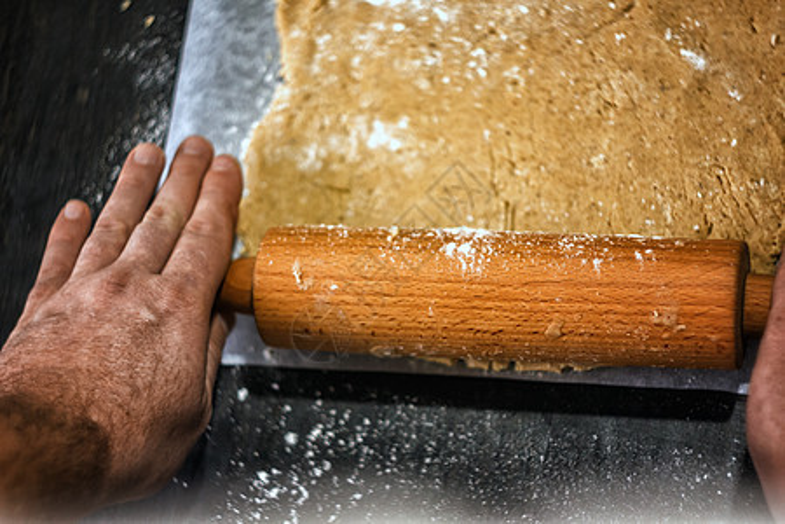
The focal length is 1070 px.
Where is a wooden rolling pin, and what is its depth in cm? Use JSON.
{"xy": [503, 294], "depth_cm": 55.2}
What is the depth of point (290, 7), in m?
0.656
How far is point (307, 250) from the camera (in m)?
0.573
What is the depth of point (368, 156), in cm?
62.4
